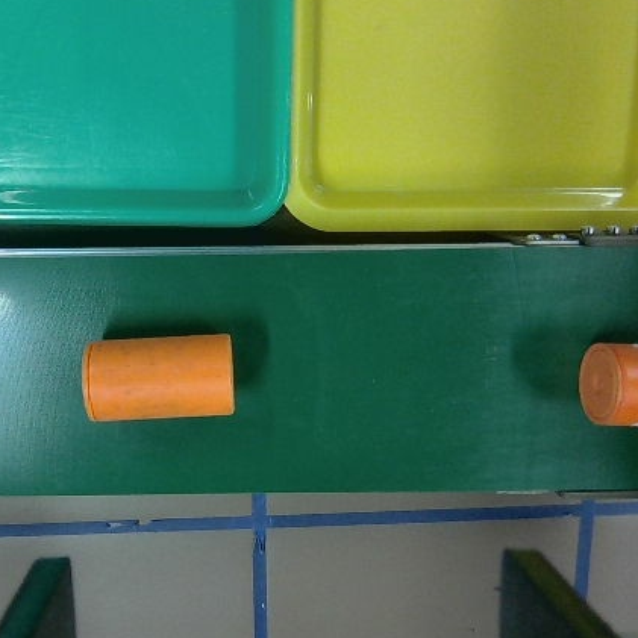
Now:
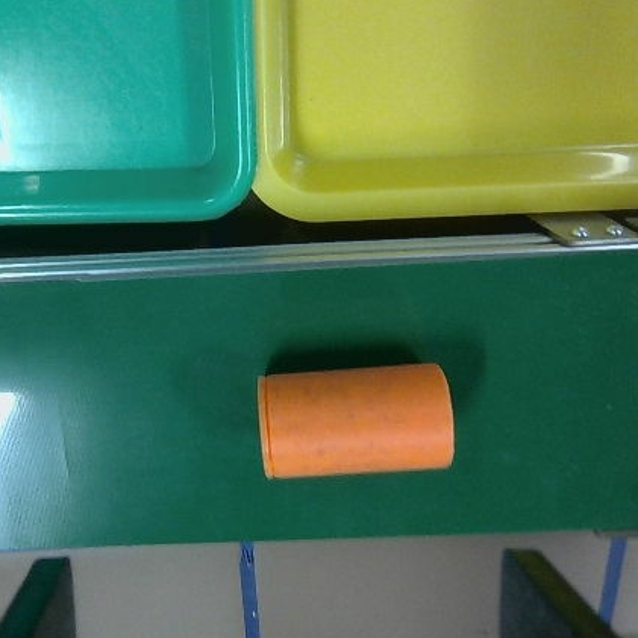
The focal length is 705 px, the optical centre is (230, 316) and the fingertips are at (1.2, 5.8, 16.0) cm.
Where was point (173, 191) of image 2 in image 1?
[214, 203]
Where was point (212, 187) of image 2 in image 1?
[250, 201]
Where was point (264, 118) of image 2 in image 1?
[296, 152]
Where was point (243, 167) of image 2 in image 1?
[277, 188]
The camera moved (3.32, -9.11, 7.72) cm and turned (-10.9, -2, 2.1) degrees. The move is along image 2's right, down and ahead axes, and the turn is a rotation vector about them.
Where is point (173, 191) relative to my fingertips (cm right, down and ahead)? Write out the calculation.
In image 1: (214, 203)
Lens distortion: small
Corrected for the turn = (214, 203) rotated by (10.9, 2, -2.1) degrees = (232, 60)
Shift in y = 60 − 191 = -131 px
Pixels from centre = 60 − 316 = -256 px
Depth = (focal length × move down − pixels from centre × move ahead) / shift = (705 × (-9.11) − (-256) × 7.72) / (-131) = (-6422.55 − (-1976.32)) / (-131) = -4446.23 / (-131) = 33.9 cm
Right of the camera = (x − centre x) × depth / focal length = (173 − 230) × 33.9 / 705 = -2.7 cm
Down from the camera = (y − centre y) × depth / focal length = (191 − 316) × 33.9 / 705 = -6.0 cm
Offset = (right, down, depth) − fingertips = (-2.7, -6.0, 33.9) − (1.2, 5.8, 16.0) = (-3.9, -11.8, 17.9) cm
Between the fingers? no
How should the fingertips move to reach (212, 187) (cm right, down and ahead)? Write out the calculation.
In image 1: (250, 201)
Lens distortion: small
Corrected for the turn = (250, 201) rotated by (10.9, 2, -2.1) degrees = (269, 56)
Shift in y = 56 − 187 = -131 px
Pixels from centre = 56 − 316 = -260 px
Depth = (focal length × move down − pixels from centre × move ahead) / shift = (705 × (-9.11) − (-260) × 7.72) / (-131) = (-6422.55 − (-2007.2)) / (-131) = -4415.35 / (-131) = 33.7 cm
Right of the camera = (x − centre x) × depth / focal length = (212 − 230) × 33.7 / 705 = -0.9 cm
Down from the camera = (y − centre y) × depth / focal length = (187 − 316) × 33.7 / 705 = -6.2 cm
Offset = (right, down, depth) − fingertips = (-0.9, -6.2, 33.7) − (1.2, 5.8, 16.0) = (-2.1, -12.0, 17.7) cm
Between the fingers? no
